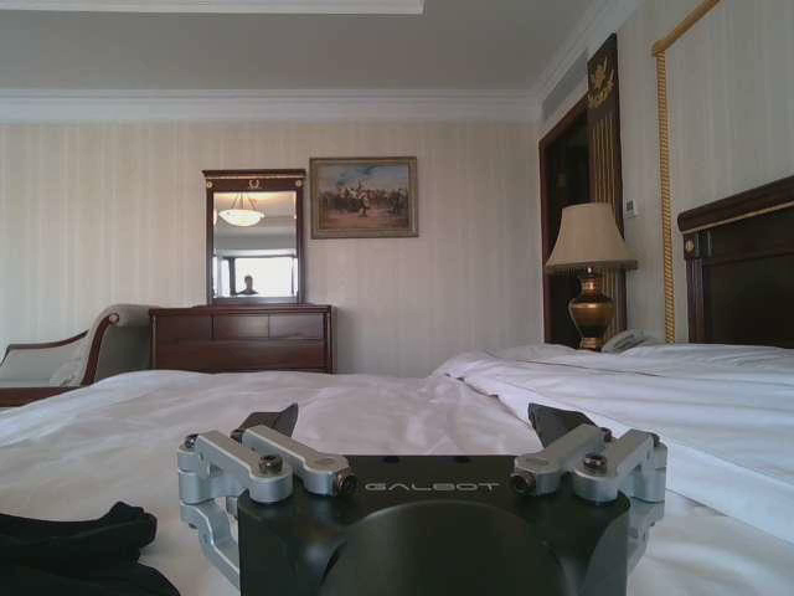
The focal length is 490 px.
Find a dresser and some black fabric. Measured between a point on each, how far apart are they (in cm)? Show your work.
Dresser: pixel (263, 335), depth: about 305.3 cm
Black fabric: pixel (47, 558), depth: about 36.7 cm
Offset across the image: about 54.4 cm
Depth offset = 305.3 - 36.7 = 268.6 cm
Distance = sqrt(offset across the image^2 + depth offset^2) = sqrt(54.4^2 + 268.6^2) = 274.1 cm
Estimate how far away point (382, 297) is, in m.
3.560
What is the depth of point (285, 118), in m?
3.564
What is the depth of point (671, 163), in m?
2.074
